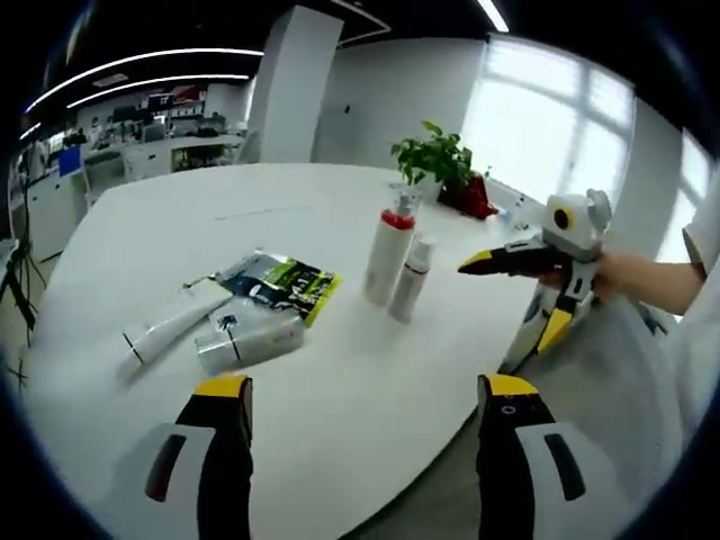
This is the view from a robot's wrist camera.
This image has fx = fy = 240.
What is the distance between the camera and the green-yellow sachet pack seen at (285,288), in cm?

About 32.5 cm from the camera.

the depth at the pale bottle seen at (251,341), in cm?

21.6 cm or so.

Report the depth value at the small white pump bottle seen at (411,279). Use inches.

It's about 11.6 in away.

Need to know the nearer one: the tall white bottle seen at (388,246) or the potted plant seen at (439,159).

The tall white bottle.

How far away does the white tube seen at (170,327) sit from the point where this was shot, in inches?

Maybe 7.7 in.

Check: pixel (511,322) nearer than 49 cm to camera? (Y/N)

Y

